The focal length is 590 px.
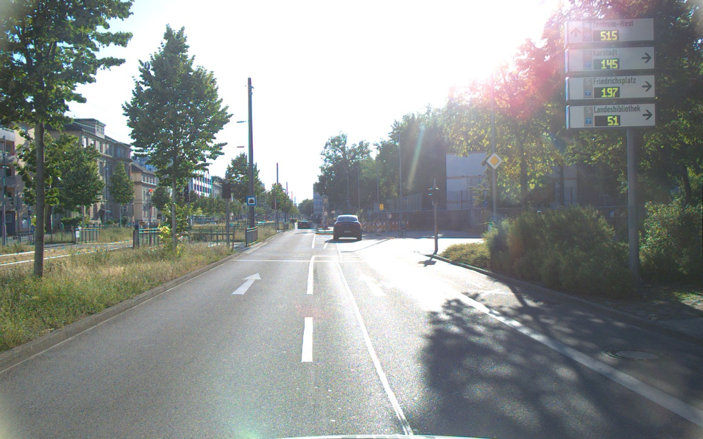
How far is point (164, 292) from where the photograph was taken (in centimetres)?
1216

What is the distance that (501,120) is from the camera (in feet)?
72.0

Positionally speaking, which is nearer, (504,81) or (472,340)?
(472,340)

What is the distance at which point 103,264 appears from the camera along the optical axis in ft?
48.1

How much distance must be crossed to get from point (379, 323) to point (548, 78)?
13860 millimetres

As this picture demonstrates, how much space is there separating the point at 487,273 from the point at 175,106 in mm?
11120

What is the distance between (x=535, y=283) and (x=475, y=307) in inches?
150

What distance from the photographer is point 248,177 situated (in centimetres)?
4665

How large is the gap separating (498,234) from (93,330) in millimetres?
12606

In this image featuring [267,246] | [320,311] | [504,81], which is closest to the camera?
[320,311]

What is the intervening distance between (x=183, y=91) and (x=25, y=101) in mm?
9825

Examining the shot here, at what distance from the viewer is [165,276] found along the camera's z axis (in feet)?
45.5

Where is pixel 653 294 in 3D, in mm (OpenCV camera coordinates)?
(5641, 1430, 11276)

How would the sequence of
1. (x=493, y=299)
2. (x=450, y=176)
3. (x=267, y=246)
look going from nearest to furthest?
(x=493, y=299) → (x=267, y=246) → (x=450, y=176)

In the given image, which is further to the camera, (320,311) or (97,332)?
(320,311)

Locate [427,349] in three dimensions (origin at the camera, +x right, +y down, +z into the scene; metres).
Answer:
(0.83, 1.52, 7.02)

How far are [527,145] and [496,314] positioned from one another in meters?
16.3

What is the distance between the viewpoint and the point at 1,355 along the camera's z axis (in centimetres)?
609

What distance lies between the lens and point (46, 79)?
383 inches

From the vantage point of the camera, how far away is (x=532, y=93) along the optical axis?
75.6 ft

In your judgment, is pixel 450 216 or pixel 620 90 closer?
pixel 620 90

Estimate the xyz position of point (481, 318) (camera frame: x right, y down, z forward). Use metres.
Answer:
(1.98, 1.56, 9.45)

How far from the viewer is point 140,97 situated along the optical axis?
19.3 metres
